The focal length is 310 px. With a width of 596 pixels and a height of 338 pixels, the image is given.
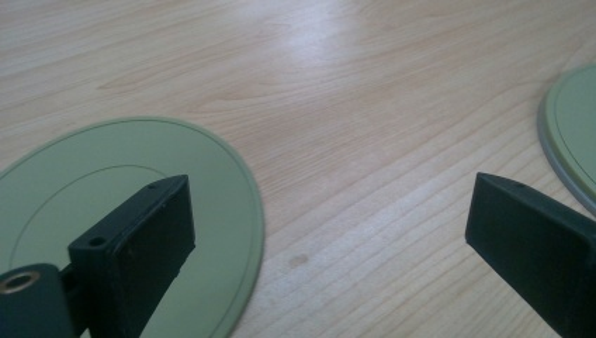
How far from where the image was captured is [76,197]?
164 mm

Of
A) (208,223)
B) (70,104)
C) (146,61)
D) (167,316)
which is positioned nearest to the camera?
(167,316)

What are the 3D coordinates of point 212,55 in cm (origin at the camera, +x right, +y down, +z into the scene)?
(-6.6, -8.8, 23.6)

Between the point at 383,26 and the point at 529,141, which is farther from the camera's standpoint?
the point at 383,26

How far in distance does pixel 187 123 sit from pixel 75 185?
70 mm

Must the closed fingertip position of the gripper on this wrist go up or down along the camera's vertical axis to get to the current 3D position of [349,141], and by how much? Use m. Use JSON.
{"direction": "up", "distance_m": 0.025}

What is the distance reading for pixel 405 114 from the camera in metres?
0.206

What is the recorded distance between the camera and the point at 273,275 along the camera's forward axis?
0.149 m

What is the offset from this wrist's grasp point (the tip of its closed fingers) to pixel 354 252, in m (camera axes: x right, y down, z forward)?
(0.019, 0.035, 0.042)

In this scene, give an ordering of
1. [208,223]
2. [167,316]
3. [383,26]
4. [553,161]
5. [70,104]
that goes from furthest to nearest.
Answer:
[383,26] > [70,104] > [553,161] > [208,223] > [167,316]

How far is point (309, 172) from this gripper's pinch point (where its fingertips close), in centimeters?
6.7

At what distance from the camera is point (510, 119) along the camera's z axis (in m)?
0.206

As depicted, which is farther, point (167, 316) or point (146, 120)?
point (146, 120)

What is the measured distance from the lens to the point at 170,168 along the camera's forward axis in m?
0.174

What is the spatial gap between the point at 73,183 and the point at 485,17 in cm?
34.0

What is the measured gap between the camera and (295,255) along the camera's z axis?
154 mm

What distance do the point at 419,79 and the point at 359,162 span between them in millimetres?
91

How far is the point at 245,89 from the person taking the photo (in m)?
0.217

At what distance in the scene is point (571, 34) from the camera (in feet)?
0.845

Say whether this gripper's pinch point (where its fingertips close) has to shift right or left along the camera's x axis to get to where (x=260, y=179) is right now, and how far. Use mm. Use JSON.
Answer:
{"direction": "left", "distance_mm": 31}

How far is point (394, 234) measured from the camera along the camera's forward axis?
161 millimetres

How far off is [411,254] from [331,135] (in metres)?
0.084

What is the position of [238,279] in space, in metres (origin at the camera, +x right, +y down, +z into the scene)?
(-0.028, 0.051, 0.142)

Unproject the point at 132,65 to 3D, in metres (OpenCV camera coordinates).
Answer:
(-0.125, -0.078, 0.229)

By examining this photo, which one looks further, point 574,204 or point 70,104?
point 70,104

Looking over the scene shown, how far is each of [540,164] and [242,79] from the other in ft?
0.665

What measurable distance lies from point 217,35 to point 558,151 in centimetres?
25.3
